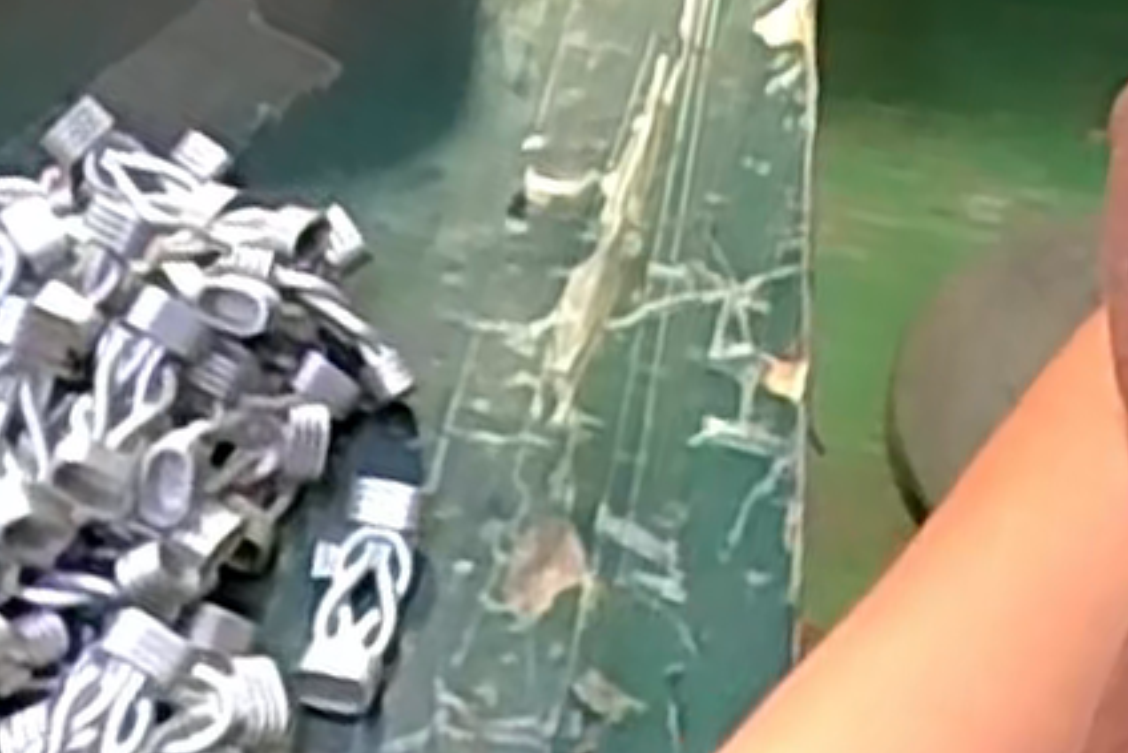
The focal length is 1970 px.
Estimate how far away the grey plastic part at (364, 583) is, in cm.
36.3
